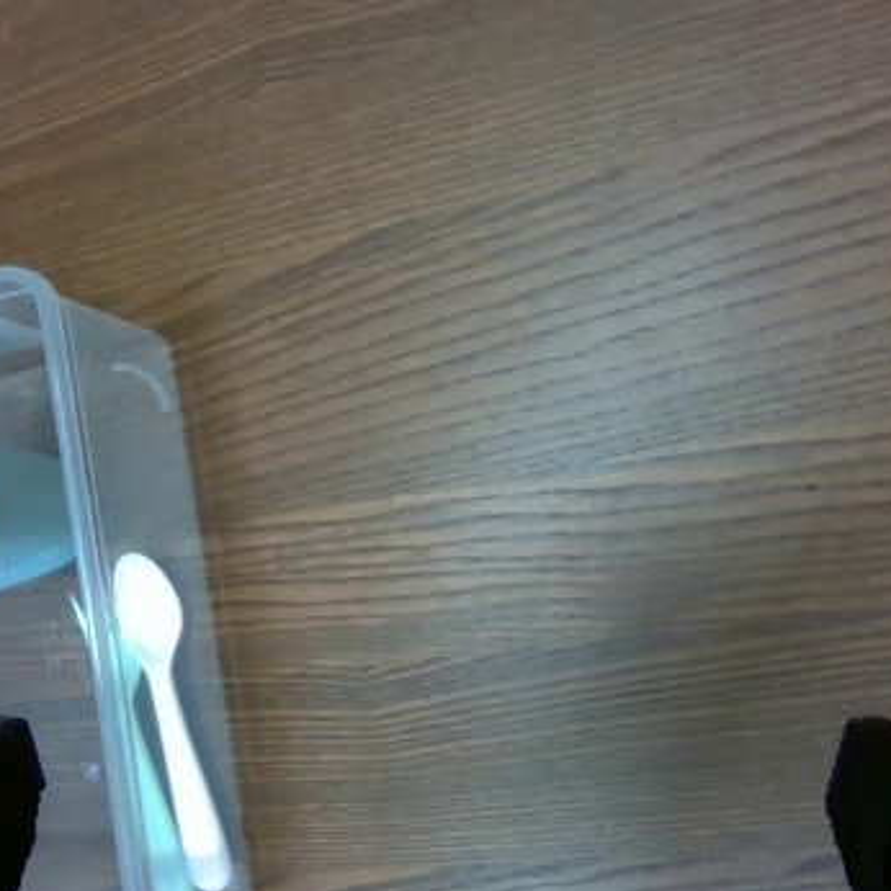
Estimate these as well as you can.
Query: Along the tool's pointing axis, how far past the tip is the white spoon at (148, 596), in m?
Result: Approx. 0.267 meters.
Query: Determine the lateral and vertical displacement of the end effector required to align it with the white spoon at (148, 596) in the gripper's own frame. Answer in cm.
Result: The sideways and vertical offset from the gripper's axis to the white spoon at (148, 596) is 13.4 centimeters to the left and 15.6 centimeters down.
